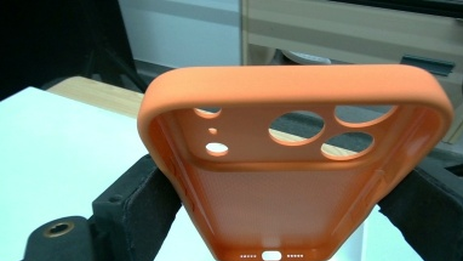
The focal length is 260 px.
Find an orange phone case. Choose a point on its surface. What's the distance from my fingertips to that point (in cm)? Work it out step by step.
Where the fingertips would meet: at (277, 160), depth ≈ 11.2 cm
Orange phone case: at (291, 176), depth ≈ 8.7 cm
Forward = object depth − fingertip depth = 8.7 − 11.2 = -2.5 cm
Right of the fingertips ≈ 0.3 cm
Down from the fingertips ≈ 0.4 cm
Total distance = √(forward² + right² + down²) = √((-2.5)² + 0.3² + 0.4²) = 2.5 cm
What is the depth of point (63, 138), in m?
0.444
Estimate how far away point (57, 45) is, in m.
1.204
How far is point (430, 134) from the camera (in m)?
0.062
